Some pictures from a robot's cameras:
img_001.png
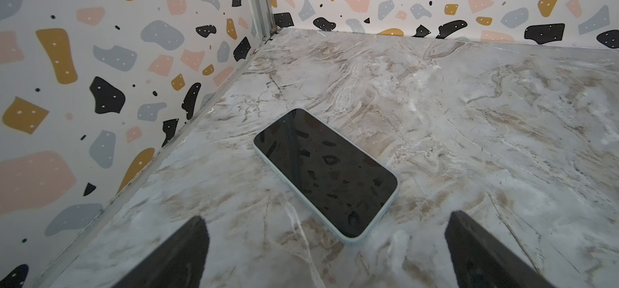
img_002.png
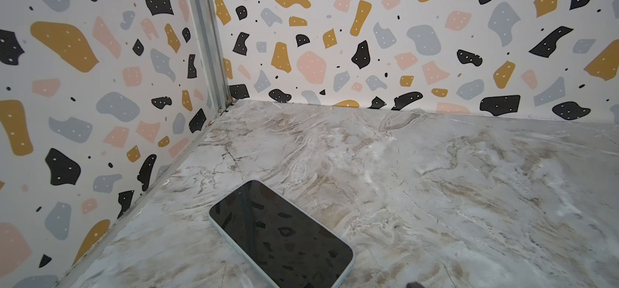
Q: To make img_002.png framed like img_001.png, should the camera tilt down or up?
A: Down
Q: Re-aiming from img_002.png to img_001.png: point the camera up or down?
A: Down
